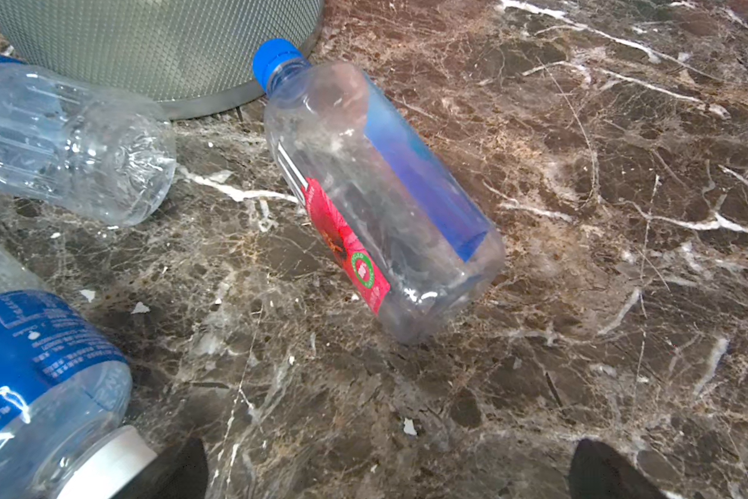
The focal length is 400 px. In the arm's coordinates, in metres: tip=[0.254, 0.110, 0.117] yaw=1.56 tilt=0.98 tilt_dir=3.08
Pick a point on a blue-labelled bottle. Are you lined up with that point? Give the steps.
Blue-labelled bottle: pixel (416, 245)
Spot straight below the gripper: (364, 471)
Error right in the image ≈ 0.018 m
Error up in the image ≈ 0.078 m
Image right, in the arm's axes = (cos(yaw), sin(yaw)) = (cos(1.56), sin(1.56)) = (0.011, 1.000)
Image up, in the arm's axes = (-sin(yaw), cos(yaw)) = (-1.000, 0.011)
Move = error right × image right + error up × image up = 0.018 × (0.011, 1.000) + 0.078 × (-1.000, 0.011) = (-0.078, 0.019) m
Target = tip + move = (0.254, 0.110) + (-0.078, 0.019) = (0.176, 0.129) m
Distance to move = √((-0.078)² + 0.019²) = 0.080 m
Lined up (within 0.02 m)? 0.080 ≥ 0.02, so no
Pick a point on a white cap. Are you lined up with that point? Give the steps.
White cap: pixel (105, 472)
Spot straight below the gripper: (364, 471)
Error right in the image ≈ -0.092 m
Error up in the image ≈ 0.000 m
Image right, in the arm's axes = (cos(yaw), sin(yaw)) = (cos(1.56), sin(1.56)) = (0.011, 1.000)
Image up, in the arm's axes = (-sin(yaw), cos(yaw)) = (-1.000, 0.011)
Move = error right × image right + error up × image up = -0.092 × (0.011, 1.000) + 0.000 × (-1.000, 0.011) = (-0.001, -0.092) m
Target = tip + move = (0.254, 0.110) + (-0.001, -0.092) = (0.253, 0.018) m
Distance to move = √((-0.001)² + (-0.092)²) = 0.092 m
Lined up (within 0.02 m)? 0.092 ≥ 0.02, so no
